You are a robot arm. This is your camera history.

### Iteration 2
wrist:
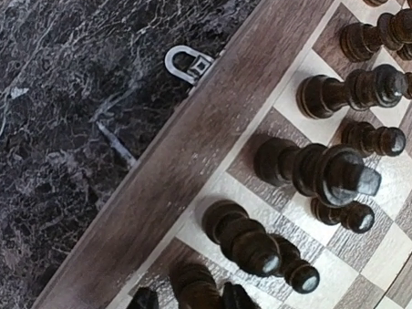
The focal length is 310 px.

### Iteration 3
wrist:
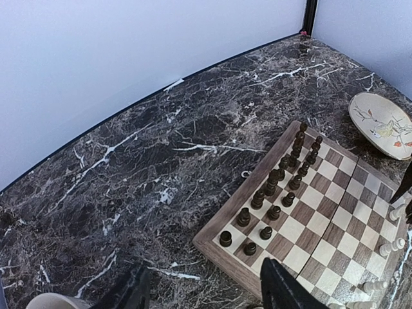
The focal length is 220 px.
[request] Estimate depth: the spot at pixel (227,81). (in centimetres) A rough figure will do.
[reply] 51
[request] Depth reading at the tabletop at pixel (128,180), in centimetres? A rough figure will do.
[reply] 38
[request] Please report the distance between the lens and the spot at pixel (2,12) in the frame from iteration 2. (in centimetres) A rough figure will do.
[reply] 11
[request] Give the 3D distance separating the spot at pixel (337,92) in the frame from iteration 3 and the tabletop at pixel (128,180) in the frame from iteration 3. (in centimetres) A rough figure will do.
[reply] 52
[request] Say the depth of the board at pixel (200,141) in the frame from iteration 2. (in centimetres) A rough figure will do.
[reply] 11
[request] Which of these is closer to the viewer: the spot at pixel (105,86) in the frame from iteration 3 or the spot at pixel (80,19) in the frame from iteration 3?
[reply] spot at pixel (80,19) in the frame from iteration 3
